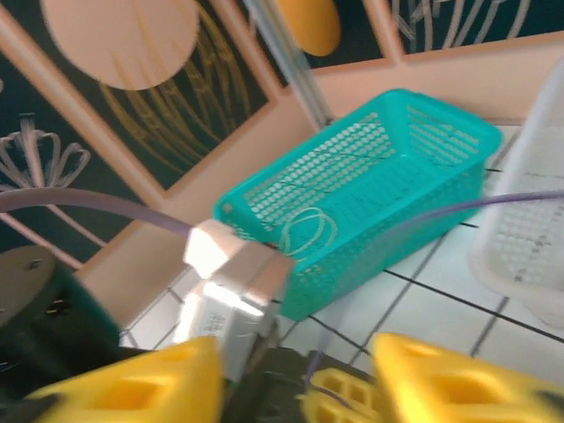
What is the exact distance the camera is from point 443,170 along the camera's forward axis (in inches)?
21.15

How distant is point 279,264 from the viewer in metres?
0.153

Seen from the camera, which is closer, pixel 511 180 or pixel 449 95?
pixel 511 180

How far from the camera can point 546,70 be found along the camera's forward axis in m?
0.498

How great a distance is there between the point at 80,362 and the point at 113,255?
1.959 feet

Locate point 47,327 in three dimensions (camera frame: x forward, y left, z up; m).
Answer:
(0.152, 0.095, -0.047)

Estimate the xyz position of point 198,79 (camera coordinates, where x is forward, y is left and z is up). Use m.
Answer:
(0.747, 0.164, 0.260)

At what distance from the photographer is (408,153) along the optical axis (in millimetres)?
604

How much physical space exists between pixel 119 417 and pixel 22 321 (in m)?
0.113

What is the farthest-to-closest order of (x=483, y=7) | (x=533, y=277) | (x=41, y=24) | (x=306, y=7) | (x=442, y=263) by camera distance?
(x=306, y=7), (x=41, y=24), (x=483, y=7), (x=442, y=263), (x=533, y=277)

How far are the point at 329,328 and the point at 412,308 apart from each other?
0.331 ft

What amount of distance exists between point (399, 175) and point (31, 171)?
59.5 cm

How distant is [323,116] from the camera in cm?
91.3

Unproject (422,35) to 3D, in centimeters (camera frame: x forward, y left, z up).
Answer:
(59.4, -22.3, 27.9)

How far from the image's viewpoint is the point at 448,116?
1.525 ft

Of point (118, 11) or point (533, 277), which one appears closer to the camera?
point (533, 277)

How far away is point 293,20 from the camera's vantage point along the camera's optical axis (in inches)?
30.36

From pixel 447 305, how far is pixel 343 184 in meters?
0.286

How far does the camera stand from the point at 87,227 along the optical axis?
0.681 metres

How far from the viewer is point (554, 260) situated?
366mm

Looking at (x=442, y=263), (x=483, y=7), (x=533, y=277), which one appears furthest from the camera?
(x=483, y=7)

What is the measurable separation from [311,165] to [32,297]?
49.8 centimetres

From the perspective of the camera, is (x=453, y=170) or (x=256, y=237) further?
(x=256, y=237)
